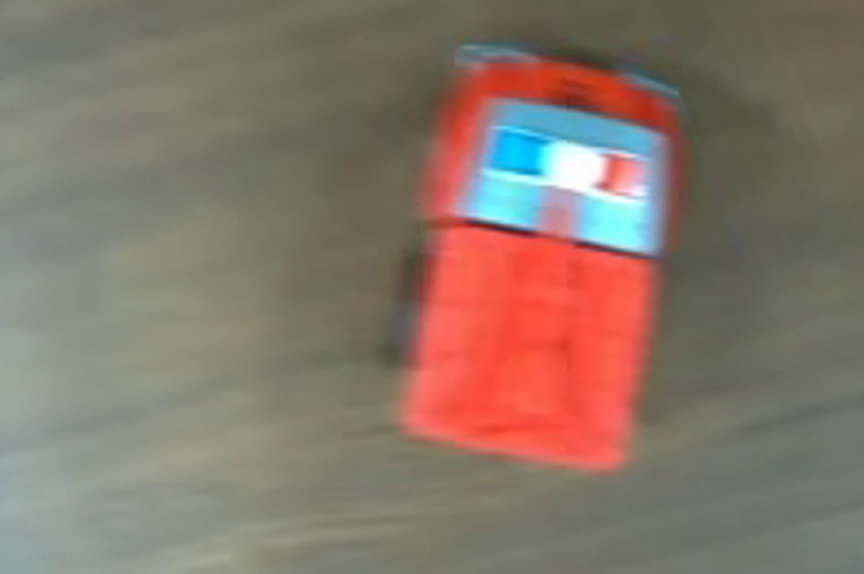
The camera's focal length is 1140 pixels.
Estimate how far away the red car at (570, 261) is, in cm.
24.8
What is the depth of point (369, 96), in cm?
31.7
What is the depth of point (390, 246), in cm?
31.4
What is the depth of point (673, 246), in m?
0.315
